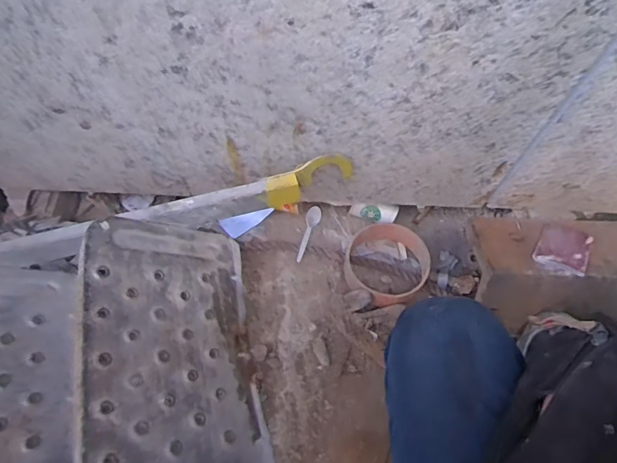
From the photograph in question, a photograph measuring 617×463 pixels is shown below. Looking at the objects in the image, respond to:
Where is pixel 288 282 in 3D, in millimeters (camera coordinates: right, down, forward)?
(-39, 100, 866)

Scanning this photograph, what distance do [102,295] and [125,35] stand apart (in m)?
0.328

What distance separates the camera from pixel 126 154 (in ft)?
2.446

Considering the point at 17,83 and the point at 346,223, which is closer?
the point at 17,83

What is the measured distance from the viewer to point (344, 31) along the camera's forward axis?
50.0cm

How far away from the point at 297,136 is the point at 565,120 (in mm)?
384

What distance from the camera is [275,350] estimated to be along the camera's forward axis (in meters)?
0.819

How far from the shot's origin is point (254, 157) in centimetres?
74.1

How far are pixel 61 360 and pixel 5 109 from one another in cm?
39.2

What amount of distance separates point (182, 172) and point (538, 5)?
1.942 ft

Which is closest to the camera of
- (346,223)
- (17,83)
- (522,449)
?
(522,449)

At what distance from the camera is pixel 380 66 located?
54.4 centimetres

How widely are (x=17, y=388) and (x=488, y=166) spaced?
0.792 meters

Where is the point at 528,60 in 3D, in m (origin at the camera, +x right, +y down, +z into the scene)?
(0.261, -0.203, 0.525)

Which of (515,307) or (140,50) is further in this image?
(515,307)

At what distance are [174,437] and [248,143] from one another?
1.415 feet

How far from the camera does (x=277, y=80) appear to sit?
0.572m

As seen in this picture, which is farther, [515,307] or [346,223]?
[346,223]

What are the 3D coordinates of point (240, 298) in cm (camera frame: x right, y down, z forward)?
(-11.2, 11.1, 73.2)

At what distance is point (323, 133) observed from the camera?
66.7 centimetres

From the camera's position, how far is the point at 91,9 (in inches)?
18.95

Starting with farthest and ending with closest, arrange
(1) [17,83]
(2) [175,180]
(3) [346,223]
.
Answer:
(3) [346,223], (2) [175,180], (1) [17,83]

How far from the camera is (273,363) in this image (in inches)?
31.88
